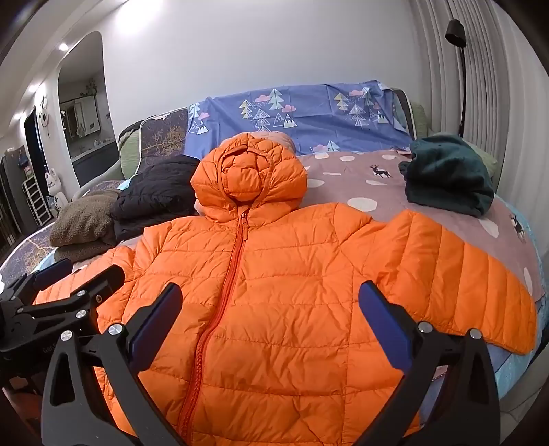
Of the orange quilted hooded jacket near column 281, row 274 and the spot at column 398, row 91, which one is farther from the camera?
spot at column 398, row 91

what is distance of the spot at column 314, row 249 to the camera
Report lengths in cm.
31.5

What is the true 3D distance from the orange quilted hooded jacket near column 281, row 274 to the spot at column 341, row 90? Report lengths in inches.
49.6

